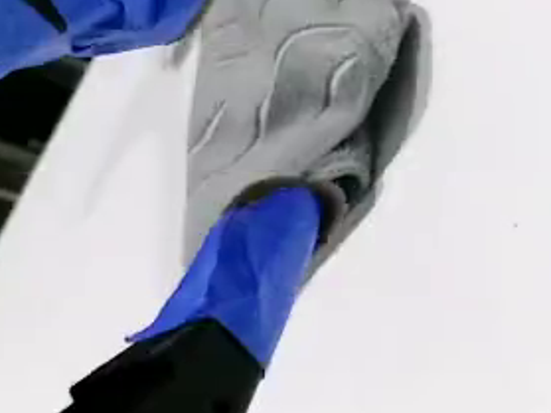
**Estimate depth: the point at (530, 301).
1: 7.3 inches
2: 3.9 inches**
1

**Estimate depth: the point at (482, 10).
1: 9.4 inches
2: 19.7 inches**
1

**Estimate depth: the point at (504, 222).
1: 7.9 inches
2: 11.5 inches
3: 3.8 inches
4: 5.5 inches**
1

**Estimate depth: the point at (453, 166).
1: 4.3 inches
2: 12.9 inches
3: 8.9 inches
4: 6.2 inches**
3

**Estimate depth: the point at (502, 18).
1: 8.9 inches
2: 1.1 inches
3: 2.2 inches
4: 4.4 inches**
1

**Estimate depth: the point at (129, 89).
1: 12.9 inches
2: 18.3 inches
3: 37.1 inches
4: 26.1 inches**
4

